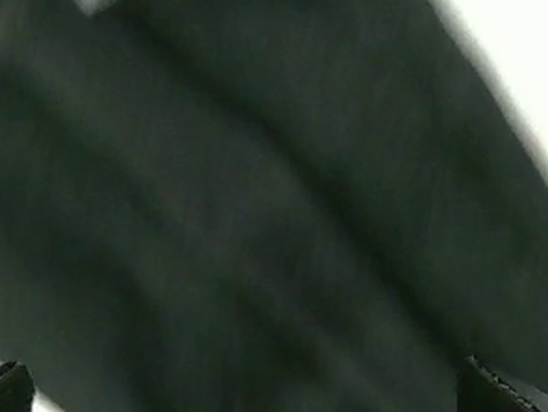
**Please verify whether the lens is less than 0.35 m from the surface at column 119, row 130. (Y/N)**
Y

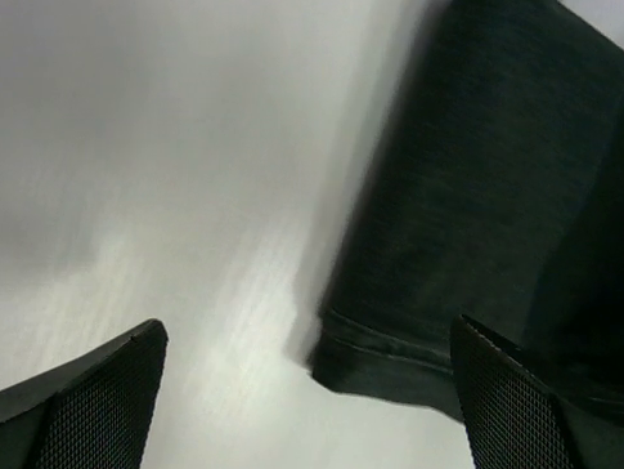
**Please verify whether the lens is less than 0.09 m from the surface at column 413, row 34. (Y/N)**
N

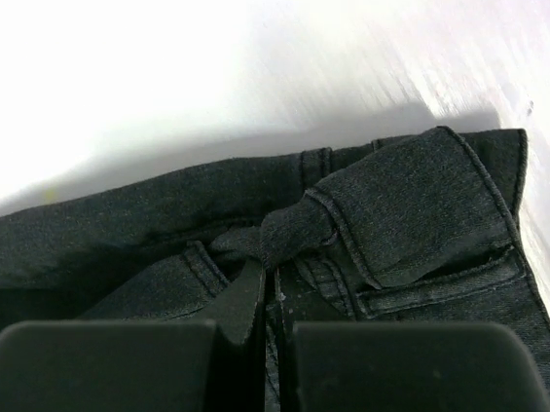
**Please verify whether the lens is less than 0.08 m from the surface at column 258, row 283. (Y/N)**
N

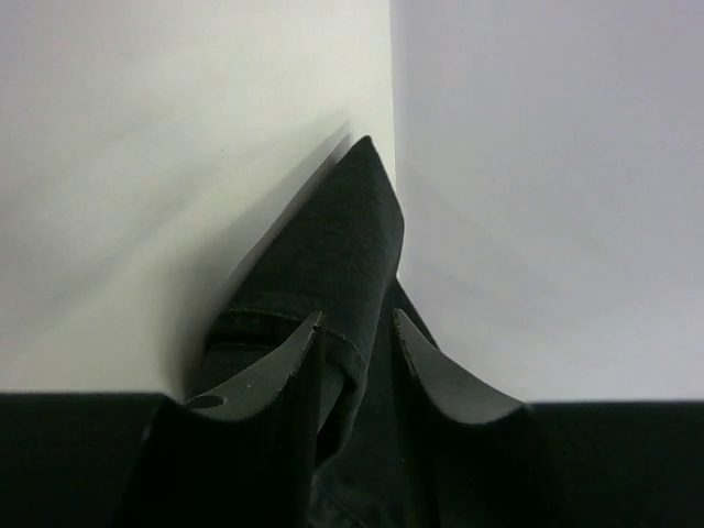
**Please verify whether the lens is less than 0.6 m from the surface at column 524, row 199. (Y/N)**
Y

